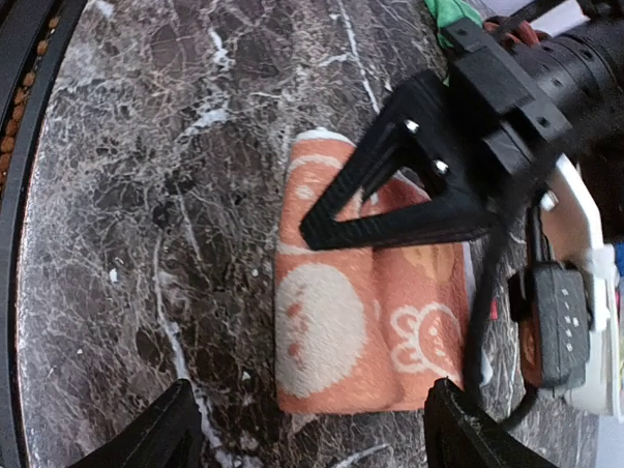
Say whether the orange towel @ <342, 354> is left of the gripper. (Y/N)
N

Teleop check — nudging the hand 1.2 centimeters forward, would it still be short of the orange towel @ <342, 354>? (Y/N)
Y

